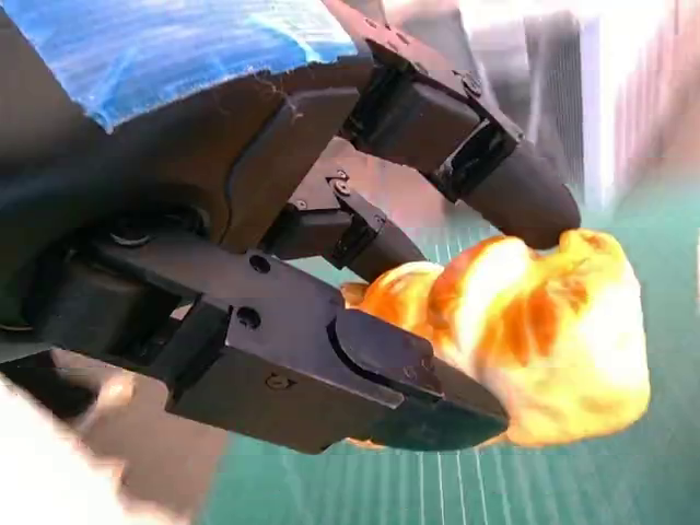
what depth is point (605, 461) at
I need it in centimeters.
Its depth is about 19.0 centimeters.
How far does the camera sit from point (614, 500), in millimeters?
Roughly 178 millimeters from the viewpoint.
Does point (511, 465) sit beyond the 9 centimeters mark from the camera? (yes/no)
Yes
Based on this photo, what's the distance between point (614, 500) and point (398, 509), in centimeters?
About 9.2 centimeters apart.
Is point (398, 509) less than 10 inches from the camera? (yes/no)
Yes
